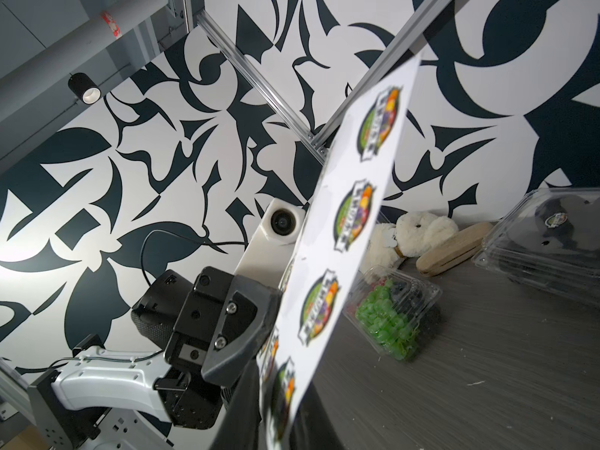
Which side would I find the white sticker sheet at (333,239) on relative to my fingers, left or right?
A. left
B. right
B

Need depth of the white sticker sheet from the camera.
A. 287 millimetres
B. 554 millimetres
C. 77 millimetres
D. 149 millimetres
C

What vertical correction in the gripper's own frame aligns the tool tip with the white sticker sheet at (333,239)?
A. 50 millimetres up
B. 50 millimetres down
A

